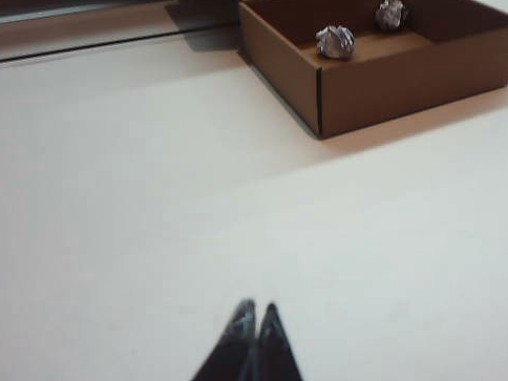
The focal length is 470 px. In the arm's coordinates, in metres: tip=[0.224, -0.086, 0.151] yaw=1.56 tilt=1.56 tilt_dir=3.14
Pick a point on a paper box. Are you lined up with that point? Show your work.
Paper box: pixel (413, 82)
Going straight down, the gripper lands: below the image
Offset right in the image ≈ 0.090 m
Offset up in the image ≈ 0.304 m
Image right, in the arm's axes = (cos(yaw), sin(yaw)) = (cos(1.56), sin(1.56)) = (0.011, 1.000)
Image up, in the arm's axes = (-sin(yaw), cos(yaw)) = (-1.000, 0.011)
Move = offset right · image right + offset up · image up = 0.090 · (0.011, 1.000) + 0.304 · (-1.000, 0.011) = (-0.303, 0.093) m
New position = tip + move = (0.224, -0.086) + (-0.303, 0.093) = (-0.079, 0.007) m
Length of the move = √((-0.303)² + 0.093²) = 0.317 m
Lined up (within 0.02 m)? 0.317 ≥ 0.02, so no
